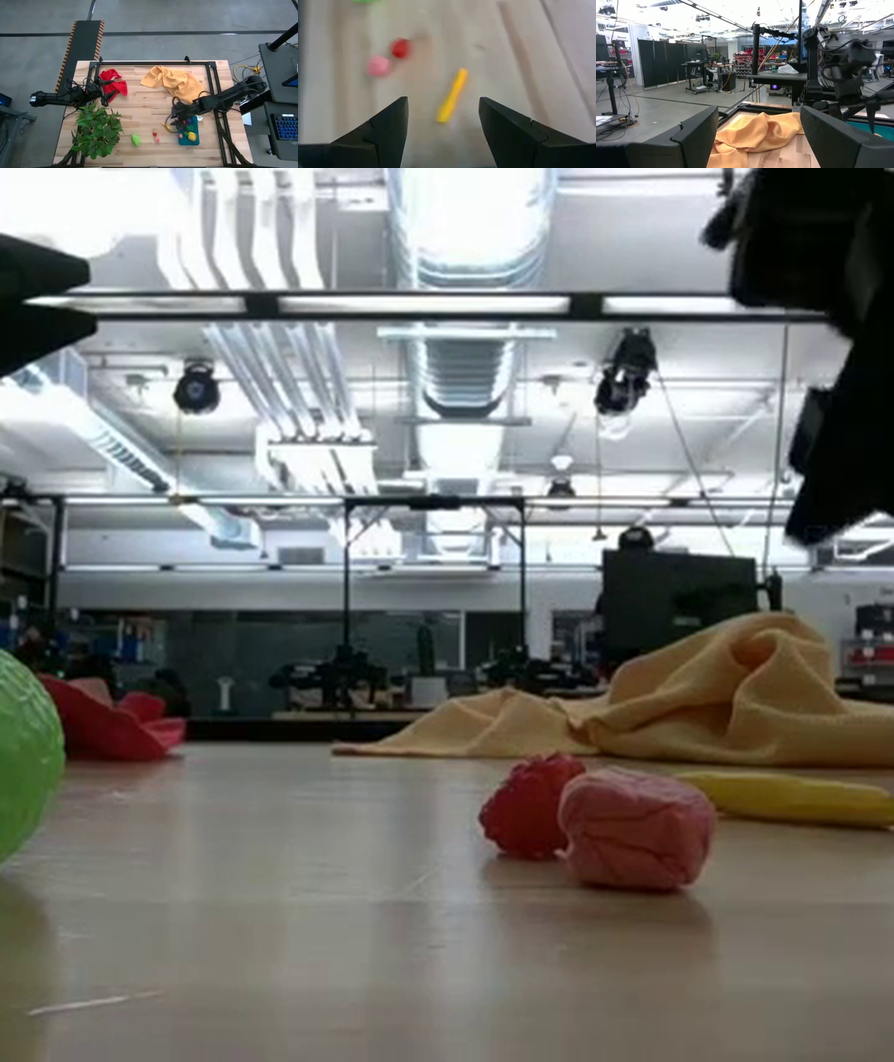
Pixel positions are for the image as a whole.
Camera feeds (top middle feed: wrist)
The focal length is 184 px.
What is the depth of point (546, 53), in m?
0.189
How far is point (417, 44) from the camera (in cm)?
24.3
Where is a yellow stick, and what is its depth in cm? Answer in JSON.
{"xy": [452, 95], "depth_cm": 20.2}
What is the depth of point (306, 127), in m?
0.271
